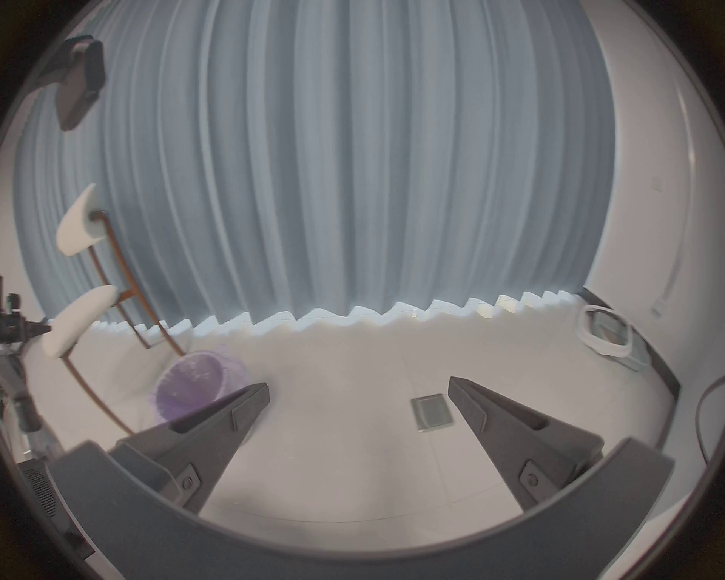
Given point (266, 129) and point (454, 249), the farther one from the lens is point (454, 249).
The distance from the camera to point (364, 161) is 590 mm.
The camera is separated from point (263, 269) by 797 mm.
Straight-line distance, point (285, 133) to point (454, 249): 780 mm.
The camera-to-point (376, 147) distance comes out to 556 mm.
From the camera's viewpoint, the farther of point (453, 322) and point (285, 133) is point (453, 322).
